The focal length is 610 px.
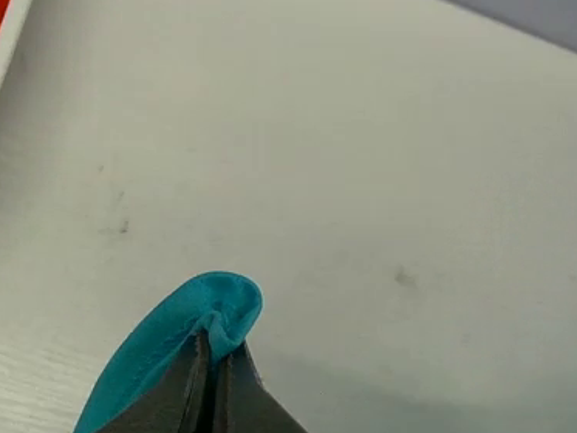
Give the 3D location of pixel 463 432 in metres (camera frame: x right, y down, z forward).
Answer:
(0.115, 0.142, 0.396)

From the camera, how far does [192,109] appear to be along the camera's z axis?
0.43 meters

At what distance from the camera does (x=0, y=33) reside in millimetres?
314

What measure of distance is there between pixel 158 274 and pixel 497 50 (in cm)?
35.3

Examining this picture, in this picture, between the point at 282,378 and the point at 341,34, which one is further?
the point at 341,34

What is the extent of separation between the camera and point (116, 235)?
1.236ft

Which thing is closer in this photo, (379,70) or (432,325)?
(432,325)

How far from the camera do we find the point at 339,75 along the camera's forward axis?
47.9 centimetres

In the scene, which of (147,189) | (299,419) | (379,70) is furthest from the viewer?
(379,70)

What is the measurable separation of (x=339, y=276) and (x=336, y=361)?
0.06 m

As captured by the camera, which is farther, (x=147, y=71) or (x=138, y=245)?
(x=147, y=71)

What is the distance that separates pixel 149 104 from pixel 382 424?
10.36 inches

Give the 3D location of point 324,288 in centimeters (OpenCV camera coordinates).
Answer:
(2.3, 4.8, 40.6)

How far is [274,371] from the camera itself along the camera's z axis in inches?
14.69

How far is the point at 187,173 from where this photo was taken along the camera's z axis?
0.41 meters

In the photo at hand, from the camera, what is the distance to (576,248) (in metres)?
0.48

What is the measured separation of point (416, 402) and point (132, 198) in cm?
22.8

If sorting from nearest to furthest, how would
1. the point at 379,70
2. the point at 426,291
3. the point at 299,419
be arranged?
1. the point at 299,419
2. the point at 426,291
3. the point at 379,70

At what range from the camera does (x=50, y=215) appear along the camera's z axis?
368 millimetres

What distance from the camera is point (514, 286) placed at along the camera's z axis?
45.3cm

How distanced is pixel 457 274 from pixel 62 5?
1.106 ft

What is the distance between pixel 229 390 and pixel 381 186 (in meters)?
0.36

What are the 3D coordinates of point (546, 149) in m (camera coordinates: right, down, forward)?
(0.208, -0.053, 0.515)
